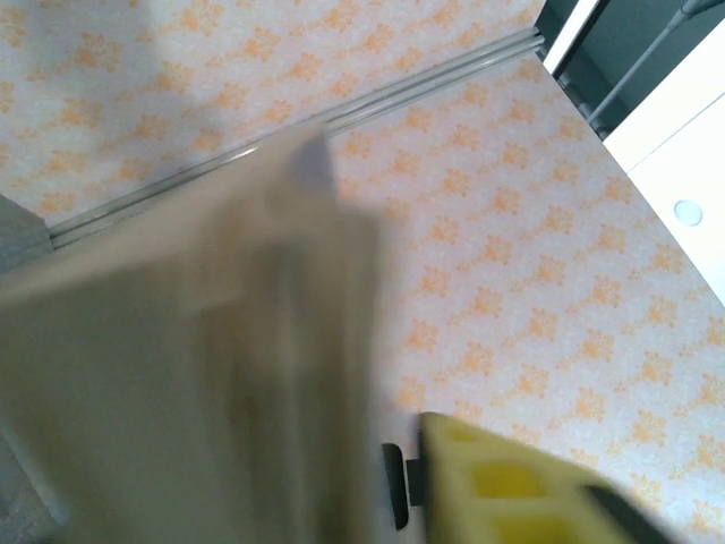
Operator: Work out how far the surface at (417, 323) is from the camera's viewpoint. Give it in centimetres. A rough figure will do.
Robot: 74 centimetres, roughly.
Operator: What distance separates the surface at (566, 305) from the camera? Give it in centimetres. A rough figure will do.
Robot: Close to 75 centimetres.
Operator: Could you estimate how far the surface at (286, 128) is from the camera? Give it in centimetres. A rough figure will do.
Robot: Estimated at 78 centimetres.
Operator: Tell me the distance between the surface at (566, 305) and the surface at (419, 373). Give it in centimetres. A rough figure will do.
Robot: It's about 28 centimetres.
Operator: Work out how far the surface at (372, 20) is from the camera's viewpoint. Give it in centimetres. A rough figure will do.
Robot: Close to 65 centimetres.
